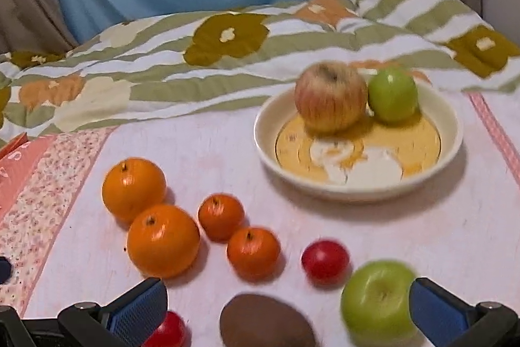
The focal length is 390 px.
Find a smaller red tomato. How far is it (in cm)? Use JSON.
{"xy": [324, 260], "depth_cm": 26.1}
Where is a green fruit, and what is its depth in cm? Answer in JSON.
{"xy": [391, 89], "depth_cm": 36.6}
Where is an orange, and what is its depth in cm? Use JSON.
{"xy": [164, 238], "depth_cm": 27.6}
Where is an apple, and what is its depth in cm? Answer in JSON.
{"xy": [374, 298], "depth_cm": 21.1}
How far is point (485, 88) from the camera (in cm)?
73.1
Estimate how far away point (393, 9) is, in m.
1.074
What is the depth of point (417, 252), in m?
0.280
